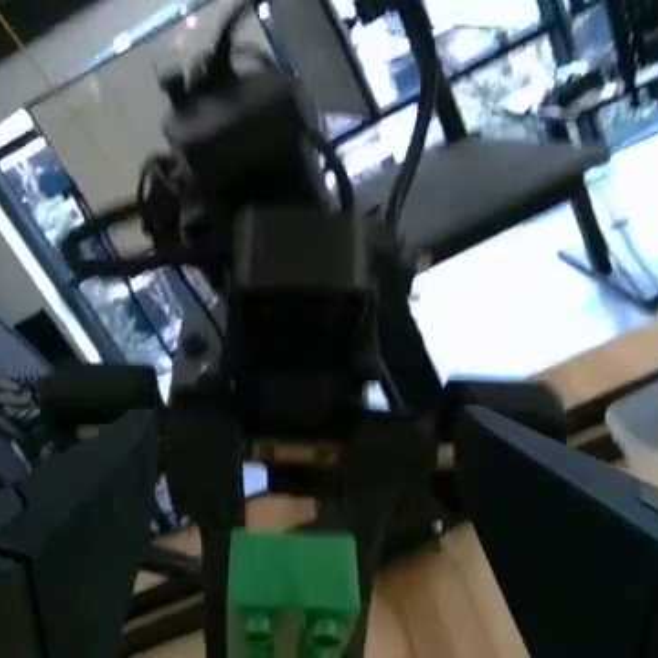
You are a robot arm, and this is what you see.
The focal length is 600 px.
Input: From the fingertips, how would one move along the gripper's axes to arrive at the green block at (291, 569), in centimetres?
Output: To get to the green block at (291, 569): 0.2 centimetres left, 4.8 centimetres down and 1.8 centimetres forward.
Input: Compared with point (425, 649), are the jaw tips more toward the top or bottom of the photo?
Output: The jaw tips are closer to the top edge than point (425, 649).
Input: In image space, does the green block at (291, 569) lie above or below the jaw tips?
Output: In the shot, the green block at (291, 569) is below the jaw tips.
